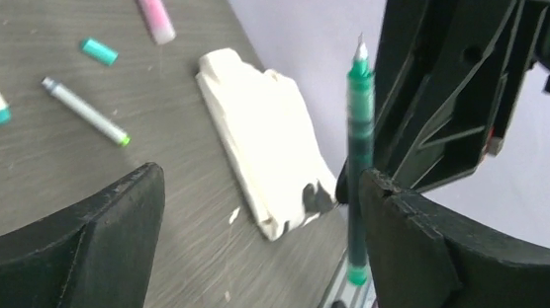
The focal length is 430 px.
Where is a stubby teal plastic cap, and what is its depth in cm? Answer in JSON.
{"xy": [94, 48], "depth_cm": 37.9}
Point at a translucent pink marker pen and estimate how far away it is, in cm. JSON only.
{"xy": [158, 22], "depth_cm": 47.5}
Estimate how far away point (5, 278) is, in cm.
6.1
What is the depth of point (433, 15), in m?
0.203
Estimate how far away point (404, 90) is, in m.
0.201
